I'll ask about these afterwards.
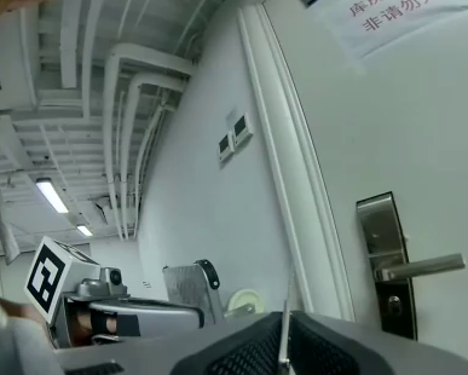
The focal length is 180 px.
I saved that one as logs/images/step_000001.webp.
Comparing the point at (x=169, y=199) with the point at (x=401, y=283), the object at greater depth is the point at (x=169, y=199).
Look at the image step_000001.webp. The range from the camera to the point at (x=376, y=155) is 268 mm.
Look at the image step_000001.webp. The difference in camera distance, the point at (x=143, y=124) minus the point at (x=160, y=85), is 673 mm.
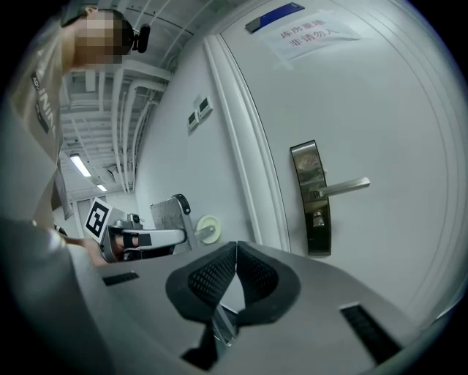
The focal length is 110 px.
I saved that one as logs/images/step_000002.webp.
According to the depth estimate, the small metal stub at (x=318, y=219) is 254 mm from the camera.
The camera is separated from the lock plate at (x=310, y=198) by 263 mm.
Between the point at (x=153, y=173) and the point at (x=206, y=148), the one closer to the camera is the point at (x=206, y=148).
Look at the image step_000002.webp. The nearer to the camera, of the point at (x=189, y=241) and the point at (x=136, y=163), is the point at (x=189, y=241).
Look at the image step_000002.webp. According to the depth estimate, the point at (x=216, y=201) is 507 mm from the camera.
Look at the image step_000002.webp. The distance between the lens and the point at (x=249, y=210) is 365 mm.
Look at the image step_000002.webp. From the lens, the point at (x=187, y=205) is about 356 mm away.
